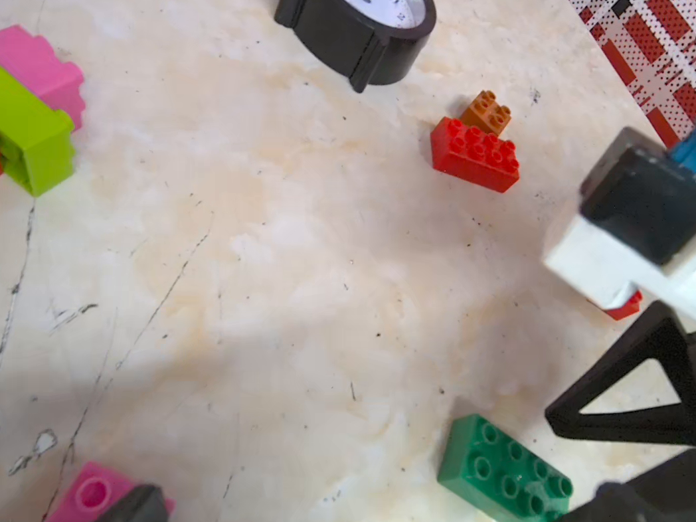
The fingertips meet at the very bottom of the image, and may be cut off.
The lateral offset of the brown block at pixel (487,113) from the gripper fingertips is 0.09 m to the right.
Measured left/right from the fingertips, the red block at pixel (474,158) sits 0.07 m to the right.
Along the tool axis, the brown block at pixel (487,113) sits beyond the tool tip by 0.29 m.
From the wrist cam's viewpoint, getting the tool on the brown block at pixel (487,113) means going up.
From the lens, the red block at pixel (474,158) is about 0.31 m away.
